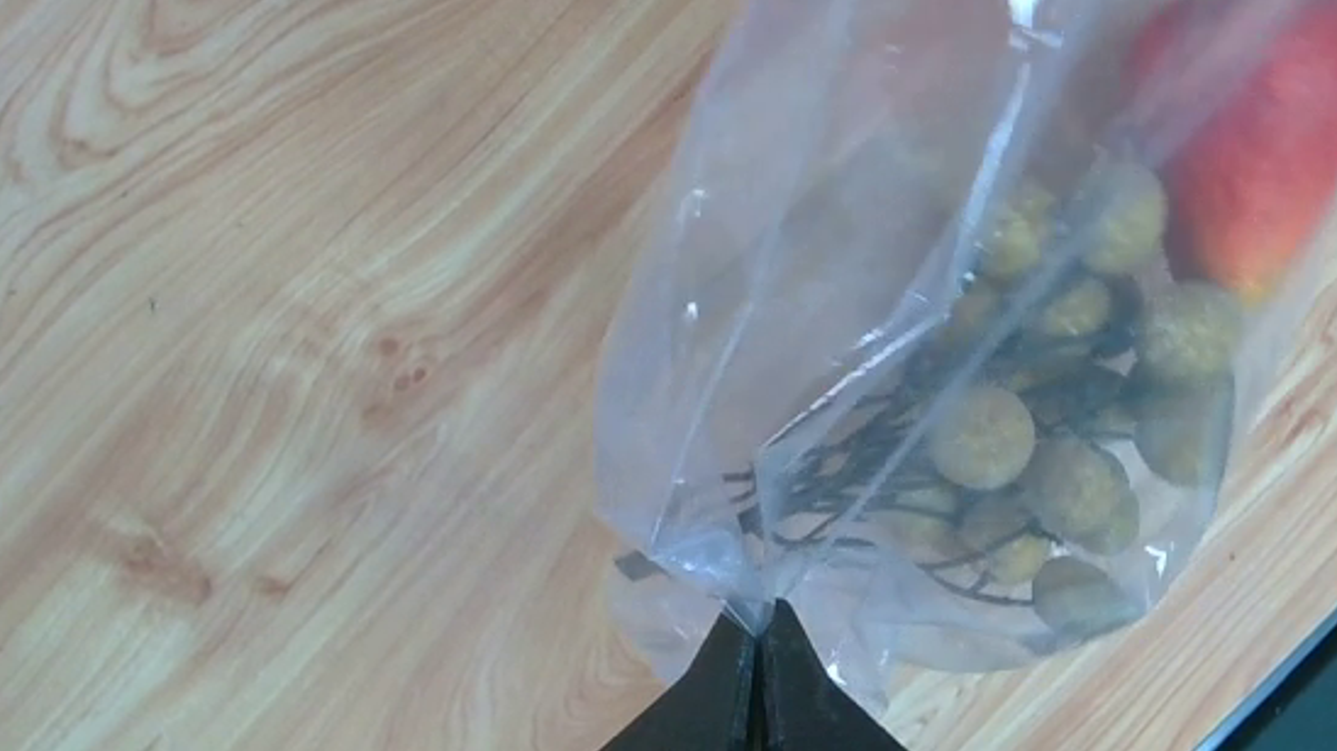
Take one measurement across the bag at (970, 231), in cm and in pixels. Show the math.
True size ≈ 19.9 cm
Opposite edges: (699, 99), (1271, 377)
Apparent size = √((1271 - 699)² + (377 - 99)²) = 636 px
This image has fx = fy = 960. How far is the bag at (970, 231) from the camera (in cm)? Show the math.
Distance from the camera = focal length · true size / apparent size = 960 · 19.9 / 636 = 30.0 cm
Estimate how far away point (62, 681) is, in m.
0.273
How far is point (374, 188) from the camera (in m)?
0.260
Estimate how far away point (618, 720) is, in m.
0.296
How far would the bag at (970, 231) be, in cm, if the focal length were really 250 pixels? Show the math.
Distance from the camera = focal length · true size / apparent size = 250 · 19.9 / 636 = 7.8 cm
